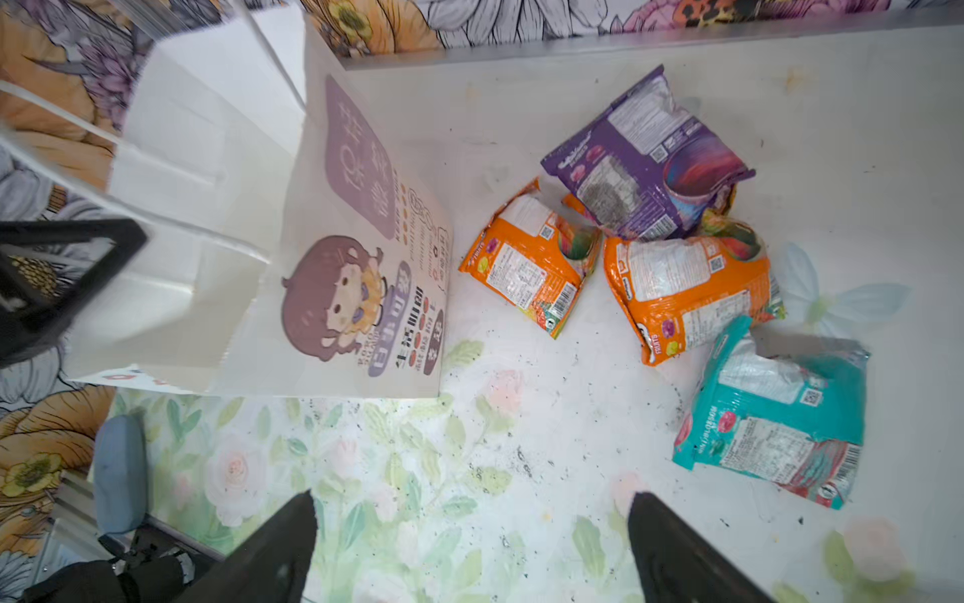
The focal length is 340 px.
Working up from the photo's lower edge, would the purple packet at pixel (x=646, y=157) be met sooner than the teal packet at pixel (x=772, y=417)? Answer: no
A curtain is raised over the photo from its bottom edge. Which of the teal packet at pixel (x=772, y=417) or the purple packet at pixel (x=646, y=157) gets covered first? Answer: the teal packet
If the teal packet at pixel (x=772, y=417) slid sideways at a constant speed, which way, left or right, would get it out of the photo sooner? Answer: right
Would turning the camera right swing it away from or toward the teal packet at pixel (x=772, y=417)? Answer: toward
